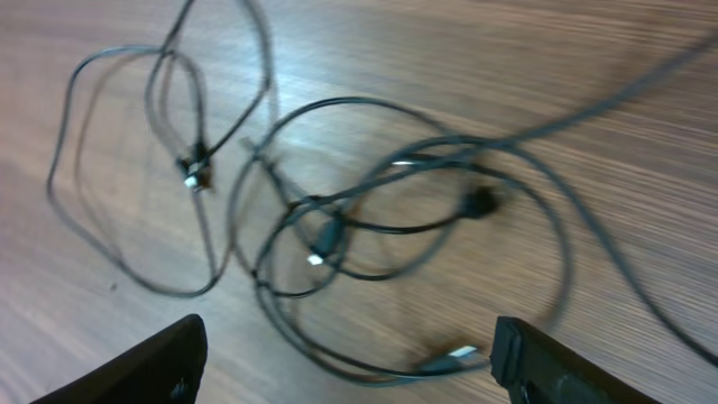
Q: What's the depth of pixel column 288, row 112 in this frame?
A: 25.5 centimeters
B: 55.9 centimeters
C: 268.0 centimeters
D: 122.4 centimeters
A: A
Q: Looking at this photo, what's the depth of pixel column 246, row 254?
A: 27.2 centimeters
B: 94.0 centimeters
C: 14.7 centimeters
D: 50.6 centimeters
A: A
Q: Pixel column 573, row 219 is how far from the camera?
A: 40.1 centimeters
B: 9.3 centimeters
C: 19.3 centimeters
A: C
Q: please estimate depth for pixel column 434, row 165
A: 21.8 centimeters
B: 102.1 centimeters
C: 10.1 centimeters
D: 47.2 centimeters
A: A
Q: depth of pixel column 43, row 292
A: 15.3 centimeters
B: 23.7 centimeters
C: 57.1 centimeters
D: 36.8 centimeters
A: D
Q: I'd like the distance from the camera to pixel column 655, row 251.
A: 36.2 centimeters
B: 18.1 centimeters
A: B
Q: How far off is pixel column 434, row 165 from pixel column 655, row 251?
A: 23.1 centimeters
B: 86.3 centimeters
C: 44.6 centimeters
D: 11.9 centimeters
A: D
